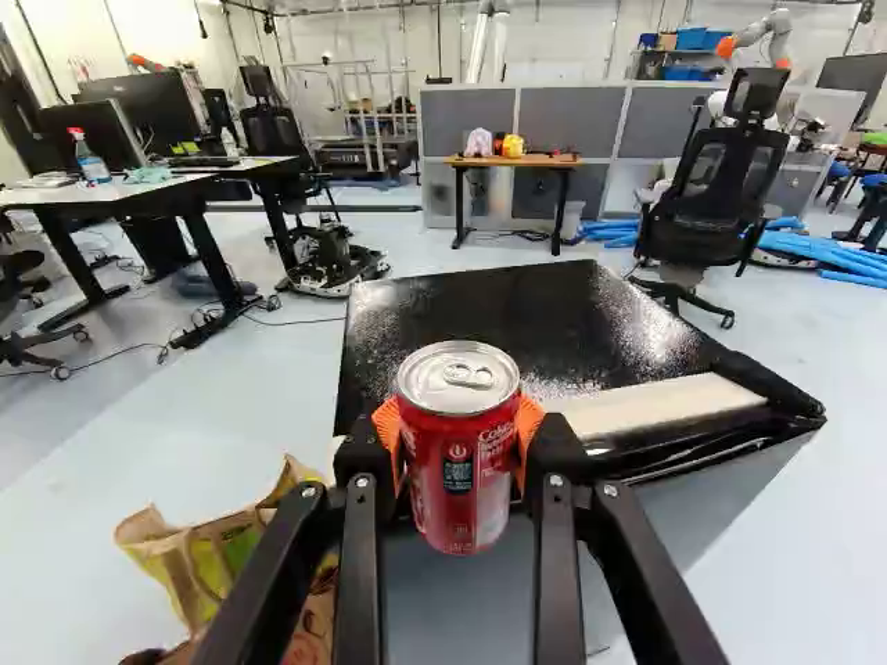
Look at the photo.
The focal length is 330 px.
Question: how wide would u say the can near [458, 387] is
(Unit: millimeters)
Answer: It's about 49 mm across.

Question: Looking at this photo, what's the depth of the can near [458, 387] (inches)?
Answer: 5.8 in or so.

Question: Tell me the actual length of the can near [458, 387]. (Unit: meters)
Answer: Around 0.114 m, longest side.

